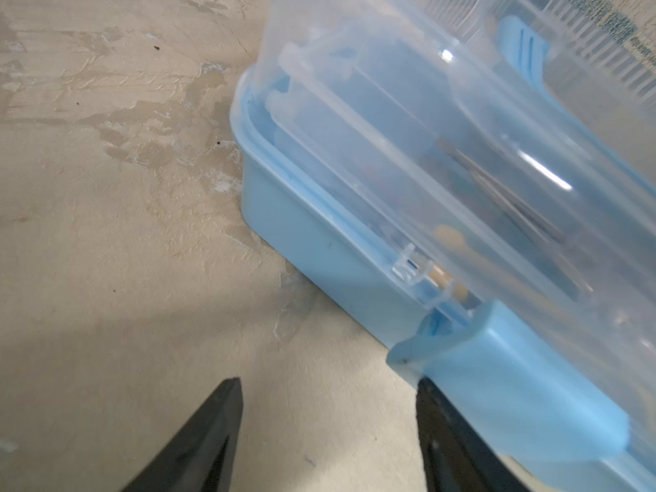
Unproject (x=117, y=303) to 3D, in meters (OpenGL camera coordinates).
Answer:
(-0.101, -0.026, -0.133)

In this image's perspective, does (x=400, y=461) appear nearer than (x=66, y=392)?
No

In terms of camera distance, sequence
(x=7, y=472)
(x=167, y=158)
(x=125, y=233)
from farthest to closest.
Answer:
(x=167, y=158) > (x=125, y=233) > (x=7, y=472)

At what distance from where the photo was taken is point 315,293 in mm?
167

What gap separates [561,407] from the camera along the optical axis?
77 millimetres

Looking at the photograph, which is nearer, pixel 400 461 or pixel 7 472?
pixel 7 472

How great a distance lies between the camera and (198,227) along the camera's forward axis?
6.30 inches

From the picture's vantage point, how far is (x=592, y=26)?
0.454 m

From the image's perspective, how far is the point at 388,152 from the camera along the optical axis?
0.089 meters

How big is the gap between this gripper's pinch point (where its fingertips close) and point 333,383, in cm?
5.9

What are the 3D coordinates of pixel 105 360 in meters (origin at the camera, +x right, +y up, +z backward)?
(-0.098, -0.047, -0.123)

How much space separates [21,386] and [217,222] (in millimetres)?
102

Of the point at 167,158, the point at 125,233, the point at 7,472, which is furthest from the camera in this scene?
the point at 167,158

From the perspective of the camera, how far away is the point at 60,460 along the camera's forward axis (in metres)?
0.107

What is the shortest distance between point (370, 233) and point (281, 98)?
56 mm

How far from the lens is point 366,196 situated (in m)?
0.099

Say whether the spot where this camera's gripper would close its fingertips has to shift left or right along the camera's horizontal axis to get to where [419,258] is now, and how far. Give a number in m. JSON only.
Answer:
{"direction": "right", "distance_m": 0.033}

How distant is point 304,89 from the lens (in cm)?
9.2

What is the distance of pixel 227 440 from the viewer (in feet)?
0.280

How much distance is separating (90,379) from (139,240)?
63 millimetres

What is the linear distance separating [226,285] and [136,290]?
4.2cm

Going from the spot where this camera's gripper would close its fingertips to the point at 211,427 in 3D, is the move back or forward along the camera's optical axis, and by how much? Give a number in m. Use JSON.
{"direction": "back", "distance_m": 0.022}

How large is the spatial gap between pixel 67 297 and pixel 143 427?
2.59 inches

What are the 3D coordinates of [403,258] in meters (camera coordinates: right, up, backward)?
(0.027, -0.004, -0.099)

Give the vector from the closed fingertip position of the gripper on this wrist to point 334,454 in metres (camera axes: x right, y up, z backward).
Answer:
(0.004, -0.047, -0.042)

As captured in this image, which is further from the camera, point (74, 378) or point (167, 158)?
point (167, 158)

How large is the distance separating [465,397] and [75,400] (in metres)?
0.152
